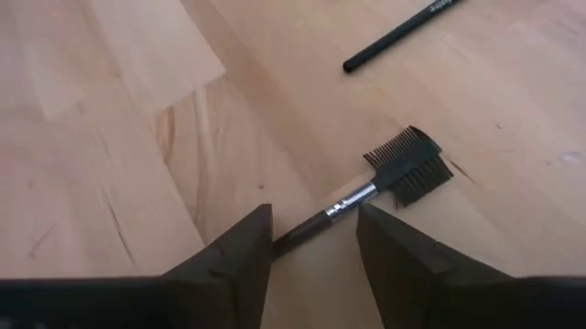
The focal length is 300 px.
In this picture, how far from the camera is the comb-headed brush at 411,169, in inches? Tell me briefly.
=> Roughly 3.8 inches from the viewpoint.
Work out how far the spot at pixel 109,138 is from the camera's viewpoint. In inches, please. Answer in a sentence.
=> It's roughly 4.7 inches from the lens.
How far from the camera would you say the spot at pixel 455,179 is, in inches? Tell me briefly.
=> Somewhere near 3.8 inches.
